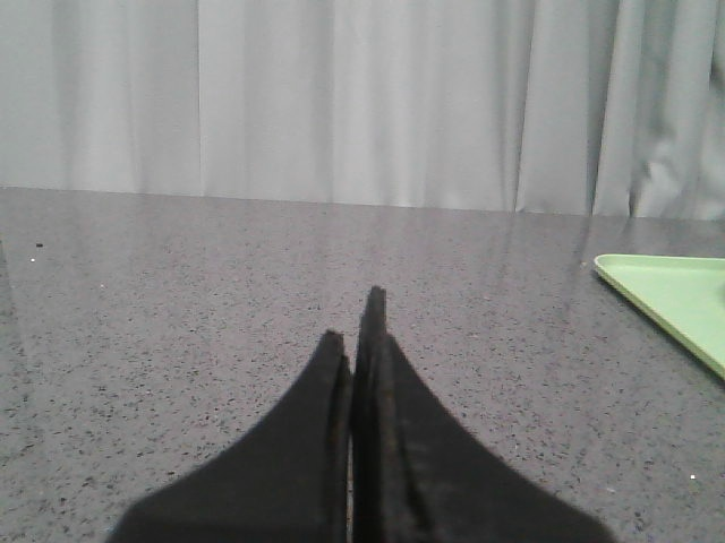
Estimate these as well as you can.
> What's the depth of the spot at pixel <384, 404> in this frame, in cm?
8.8cm
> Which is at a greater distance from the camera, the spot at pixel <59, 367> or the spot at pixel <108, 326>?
The spot at pixel <108, 326>
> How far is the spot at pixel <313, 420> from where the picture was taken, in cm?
8.2cm
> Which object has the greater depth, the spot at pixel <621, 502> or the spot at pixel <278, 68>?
The spot at pixel <278, 68>
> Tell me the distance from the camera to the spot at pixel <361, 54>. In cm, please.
72.3cm
